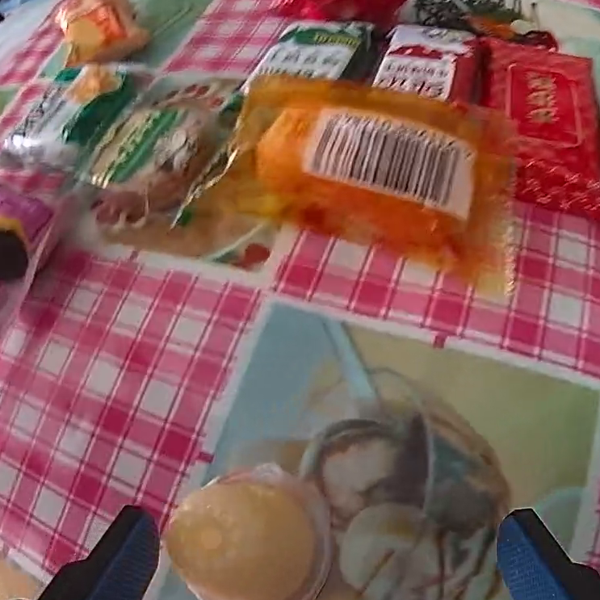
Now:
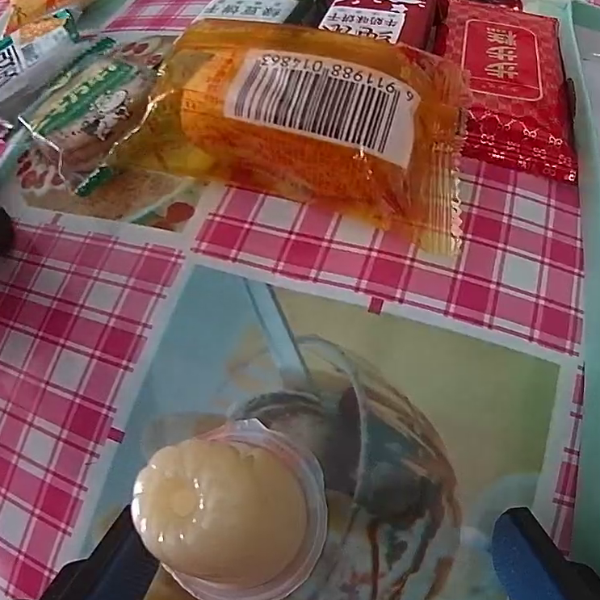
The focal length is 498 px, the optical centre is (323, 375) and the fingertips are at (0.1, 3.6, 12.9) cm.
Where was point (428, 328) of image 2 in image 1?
[485, 360]
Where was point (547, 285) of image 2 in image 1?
[588, 319]
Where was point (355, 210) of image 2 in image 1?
[419, 254]
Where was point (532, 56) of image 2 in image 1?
[570, 100]
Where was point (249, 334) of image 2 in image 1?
[327, 366]
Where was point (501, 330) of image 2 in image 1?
[549, 361]
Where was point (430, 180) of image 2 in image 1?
[486, 226]
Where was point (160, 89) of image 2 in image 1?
[238, 141]
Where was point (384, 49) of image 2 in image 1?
[442, 106]
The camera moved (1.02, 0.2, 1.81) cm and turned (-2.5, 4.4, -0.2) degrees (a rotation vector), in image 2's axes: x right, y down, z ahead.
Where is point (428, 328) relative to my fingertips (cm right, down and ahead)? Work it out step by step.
In image 1: (485, 360)
Lens distortion: too large to triangulate
Depth by eye ≈ 13.9 cm
Right of the camera = (x - centre x) · depth / focal length = (428 - 323) · 13.9 / 498 = 2.9 cm
Down from the camera = (y - centre y) · depth / focal length = (328 - 375) · 13.9 / 498 = -1.3 cm
From the fingertips = (right, down, depth) - fingertips = (2.9, -1.3, 13.9) - (0.1, 3.6, 12.9) = (2.8, -4.9, 1.0) cm
Between the fingers? no
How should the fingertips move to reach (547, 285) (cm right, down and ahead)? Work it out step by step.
In image 1: (588, 319)
Lens distortion: too large to triangulate
Depth by eye ≈ 14.1 cm
Right of the camera ≈ 6.9 cm
Down from the camera ≈ -2.8 cm
From the fingertips = (right, down, depth) - fingertips = (6.9, -2.8, 14.1) - (0.1, 3.6, 12.9) = (6.8, -6.4, 1.2) cm
Between the fingers? no
